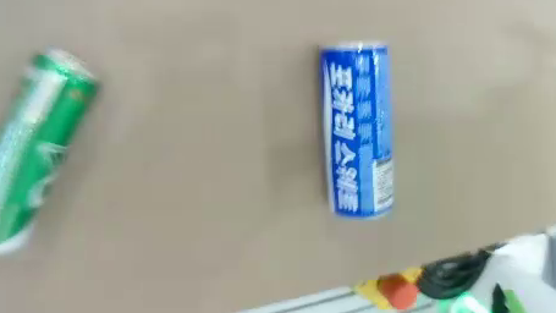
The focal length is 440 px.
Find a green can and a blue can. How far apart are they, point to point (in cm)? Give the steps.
Green can: at (27, 150), depth ≈ 22.2 cm
Blue can: at (356, 128), depth ≈ 31.7 cm
Offset in the image plane ≈ 20.4 cm
Depth offset = 31.7 - 22.2 = 9.5 cm
Distance = √(offset in the image plane² + depth offset²) = √(20.4² + 9.5²) = 22.5 cm
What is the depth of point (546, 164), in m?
0.493
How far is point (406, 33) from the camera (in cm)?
36.1
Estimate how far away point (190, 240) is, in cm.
33.8
